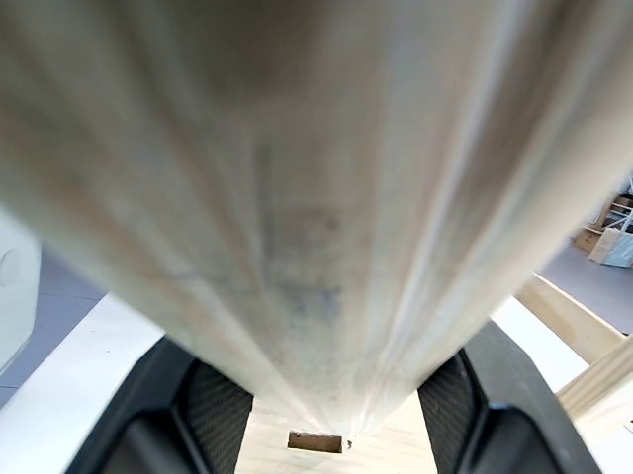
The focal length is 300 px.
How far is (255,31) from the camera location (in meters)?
0.047

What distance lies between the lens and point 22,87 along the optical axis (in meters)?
0.050

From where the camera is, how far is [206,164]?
0.049 meters

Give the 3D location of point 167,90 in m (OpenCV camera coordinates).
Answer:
(-0.026, -0.026, 0.049)

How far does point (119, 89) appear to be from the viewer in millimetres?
51

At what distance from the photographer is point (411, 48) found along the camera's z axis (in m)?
0.048

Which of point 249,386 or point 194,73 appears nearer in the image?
point 194,73

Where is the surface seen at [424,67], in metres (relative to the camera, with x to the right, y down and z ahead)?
(0.016, -0.030, 0.049)

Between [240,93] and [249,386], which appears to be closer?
[240,93]

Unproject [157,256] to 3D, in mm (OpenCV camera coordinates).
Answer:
(-32, 1, 57)

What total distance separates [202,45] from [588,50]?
0.058 m

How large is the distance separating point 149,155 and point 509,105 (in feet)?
0.191

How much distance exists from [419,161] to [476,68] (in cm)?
1.6

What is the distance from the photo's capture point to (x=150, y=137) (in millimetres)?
50

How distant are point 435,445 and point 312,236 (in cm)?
6.3

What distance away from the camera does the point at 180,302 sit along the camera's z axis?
62mm

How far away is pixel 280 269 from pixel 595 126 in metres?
0.055

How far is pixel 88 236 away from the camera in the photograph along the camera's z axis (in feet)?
0.200

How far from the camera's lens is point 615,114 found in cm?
4.5

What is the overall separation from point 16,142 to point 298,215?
49mm

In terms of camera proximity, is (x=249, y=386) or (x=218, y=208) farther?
(x=249, y=386)
